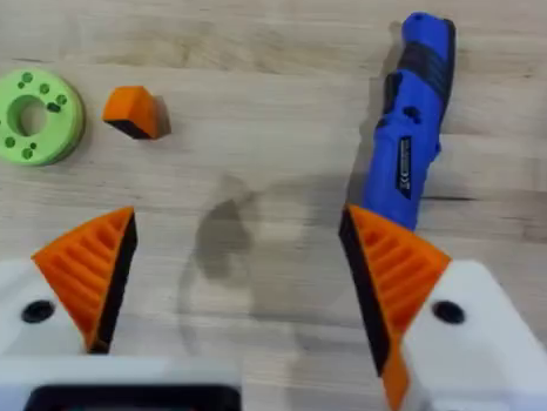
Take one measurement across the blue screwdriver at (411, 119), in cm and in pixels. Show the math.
Actual size ≈ 4.7 cm
Edge pixels: (383, 112), (441, 127)
Apparent size = sqrt((441 - 383)^2 + (127 - 112)^2) = 60 px
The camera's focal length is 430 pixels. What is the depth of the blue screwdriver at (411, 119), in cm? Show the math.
Distance = focal length * actual size / apparent size = 430 * 4.7 / 60 = 33.7 cm
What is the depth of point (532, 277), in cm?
37.9
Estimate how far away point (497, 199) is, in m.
0.383
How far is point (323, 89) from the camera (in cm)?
39.4
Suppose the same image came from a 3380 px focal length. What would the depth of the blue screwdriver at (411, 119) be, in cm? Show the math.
Distance = focal length * actual size / apparent size = 3380 * 4.7 / 60 = 264.8 cm
